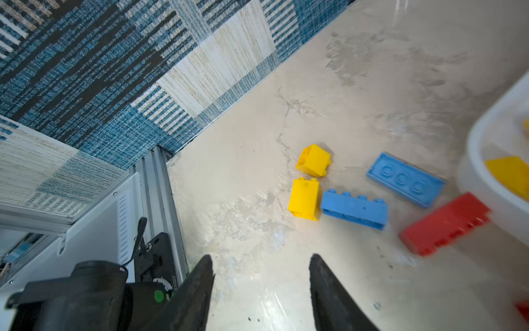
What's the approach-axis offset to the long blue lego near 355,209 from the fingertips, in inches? roughly 3.7 inches
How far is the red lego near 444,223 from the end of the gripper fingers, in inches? roughly 6.9 inches
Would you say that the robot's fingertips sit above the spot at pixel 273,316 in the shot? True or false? true
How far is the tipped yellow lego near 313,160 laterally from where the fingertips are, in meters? right: 0.068 meters
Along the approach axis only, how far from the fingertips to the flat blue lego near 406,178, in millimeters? roughly 117 millimeters
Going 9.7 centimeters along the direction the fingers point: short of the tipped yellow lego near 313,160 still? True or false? true
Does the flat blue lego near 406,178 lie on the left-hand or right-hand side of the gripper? right
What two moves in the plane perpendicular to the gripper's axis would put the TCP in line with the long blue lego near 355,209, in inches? right: 3.8 inches and down: 1.5 inches
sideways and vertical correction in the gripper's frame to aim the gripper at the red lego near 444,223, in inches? right: 6.3 inches and down: 1.1 inches
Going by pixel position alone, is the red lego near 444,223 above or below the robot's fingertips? above
